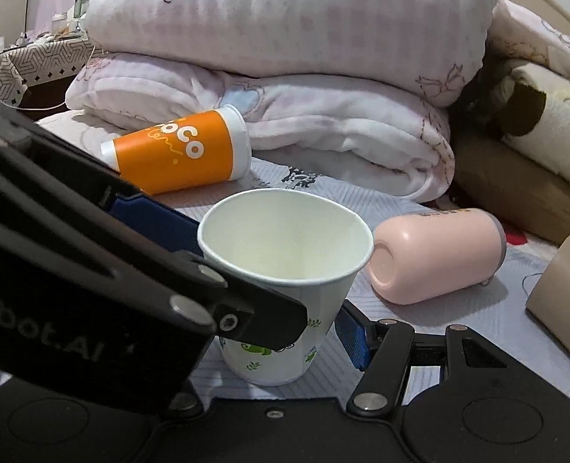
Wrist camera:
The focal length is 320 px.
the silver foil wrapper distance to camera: Not in the image
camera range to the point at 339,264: 132 millimetres
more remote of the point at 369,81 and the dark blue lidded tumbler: No dark blue lidded tumbler in this image
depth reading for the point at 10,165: 44 millimetres
